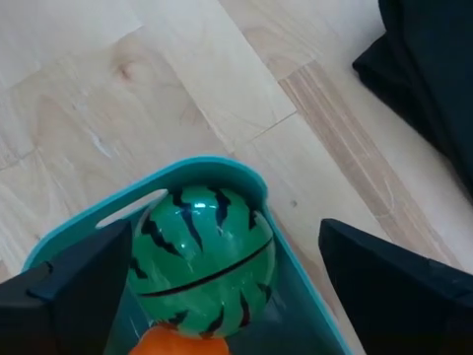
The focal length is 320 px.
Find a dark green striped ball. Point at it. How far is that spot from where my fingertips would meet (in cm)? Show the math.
Where the fingertips would meet: pixel (229, 237), depth ≈ 11.0 cm
Dark green striped ball: pixel (202, 258), depth ≈ 10.3 cm
Forward = object depth - fingertip depth = 10.3 - 11.0 = -0.7 cm
Right of the fingertips ≈ -0.9 cm
Down from the fingertips ≈ 0.6 cm
Total distance = √(forward² + right² + down²) = √((-0.7)² + (-0.9)² + 0.6²) = 1.3 cm
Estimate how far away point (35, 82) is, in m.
0.181
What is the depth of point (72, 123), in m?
0.177
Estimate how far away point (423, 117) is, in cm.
16.2
